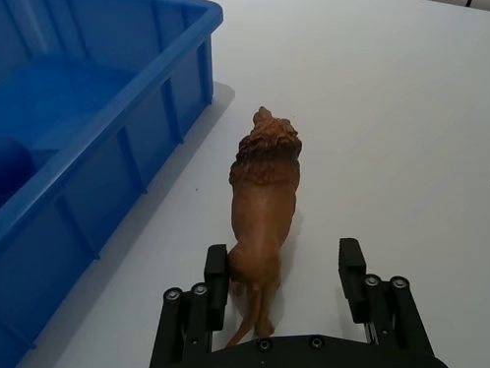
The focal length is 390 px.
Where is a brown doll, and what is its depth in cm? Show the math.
Pixel: (265, 176)
Edges: (233, 224), (287, 233)
Apparent size = sqrt((287 - 233)^2 + (233 - 224)^2) = 55 px
Actual size: about 2.5 cm
Depth = focal length * actual size / apparent size = 390 * 2.5 / 55 = 17.7 cm
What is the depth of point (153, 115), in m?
0.220
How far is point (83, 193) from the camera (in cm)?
17.5
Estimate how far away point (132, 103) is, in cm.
18.9
